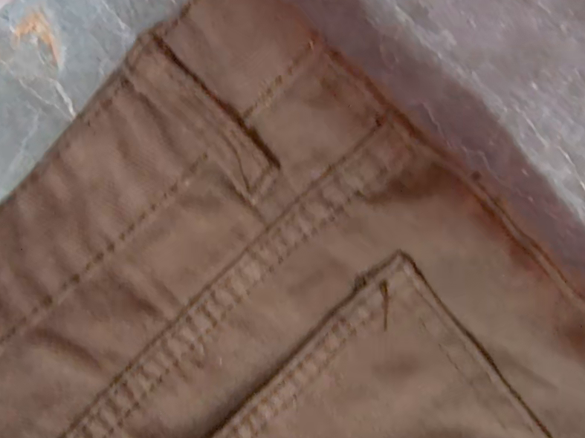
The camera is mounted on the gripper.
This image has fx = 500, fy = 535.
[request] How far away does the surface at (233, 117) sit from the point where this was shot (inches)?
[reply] about 6.7in
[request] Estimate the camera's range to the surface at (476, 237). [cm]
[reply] about 17.4cm
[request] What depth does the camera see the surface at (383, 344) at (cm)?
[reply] about 17.3cm
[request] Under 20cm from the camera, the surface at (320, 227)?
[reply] yep
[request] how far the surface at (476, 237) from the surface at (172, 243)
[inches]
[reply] about 4.1in
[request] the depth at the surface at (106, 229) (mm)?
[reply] about 163mm
